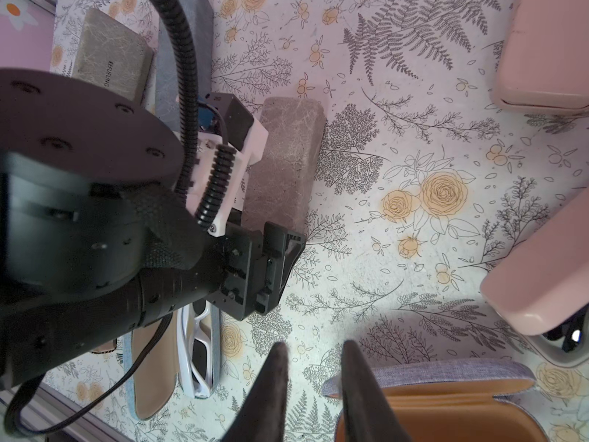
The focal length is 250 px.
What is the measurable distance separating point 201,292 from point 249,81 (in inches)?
10.40

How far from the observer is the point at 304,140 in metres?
0.263

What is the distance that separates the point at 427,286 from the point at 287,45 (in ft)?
1.005

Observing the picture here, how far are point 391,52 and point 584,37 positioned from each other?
0.148m

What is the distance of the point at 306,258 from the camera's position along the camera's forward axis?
0.282m

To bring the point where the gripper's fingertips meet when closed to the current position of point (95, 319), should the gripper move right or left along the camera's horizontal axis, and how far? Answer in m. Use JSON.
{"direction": "left", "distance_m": 0.102}

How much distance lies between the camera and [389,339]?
0.240m

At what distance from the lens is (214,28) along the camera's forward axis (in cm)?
36.3

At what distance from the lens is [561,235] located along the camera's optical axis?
0.505 feet

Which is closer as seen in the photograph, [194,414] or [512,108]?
[512,108]

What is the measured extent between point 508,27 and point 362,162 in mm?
171

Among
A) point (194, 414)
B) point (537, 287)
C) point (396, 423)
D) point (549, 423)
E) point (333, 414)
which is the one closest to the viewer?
point (396, 423)

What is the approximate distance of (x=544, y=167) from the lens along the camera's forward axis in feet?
0.636

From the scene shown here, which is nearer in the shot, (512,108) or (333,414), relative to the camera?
(512,108)

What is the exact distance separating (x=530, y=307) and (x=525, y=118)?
16.0 centimetres

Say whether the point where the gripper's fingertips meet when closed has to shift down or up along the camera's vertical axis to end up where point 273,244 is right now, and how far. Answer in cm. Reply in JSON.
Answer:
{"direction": "up", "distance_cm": 3.2}

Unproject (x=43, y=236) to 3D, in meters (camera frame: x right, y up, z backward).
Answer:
(-0.084, -0.005, -0.090)

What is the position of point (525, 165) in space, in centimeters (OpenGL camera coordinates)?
(20.1, 4.5, -19.9)

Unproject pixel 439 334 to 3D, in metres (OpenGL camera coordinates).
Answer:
(0.136, -0.098, -0.221)

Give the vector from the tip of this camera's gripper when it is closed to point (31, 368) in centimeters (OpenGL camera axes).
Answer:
(-11.5, -0.6, -1.5)

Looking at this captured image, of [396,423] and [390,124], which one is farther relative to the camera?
[390,124]

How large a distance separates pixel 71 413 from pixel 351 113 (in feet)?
2.044

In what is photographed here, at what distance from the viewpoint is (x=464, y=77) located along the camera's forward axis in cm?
22.3

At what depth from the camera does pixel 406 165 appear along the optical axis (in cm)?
24.1

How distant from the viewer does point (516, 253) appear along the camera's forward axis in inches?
7.10

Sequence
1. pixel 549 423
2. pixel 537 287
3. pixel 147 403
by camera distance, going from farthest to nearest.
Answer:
1. pixel 147 403
2. pixel 549 423
3. pixel 537 287

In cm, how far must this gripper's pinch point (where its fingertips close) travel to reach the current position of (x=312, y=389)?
21.4
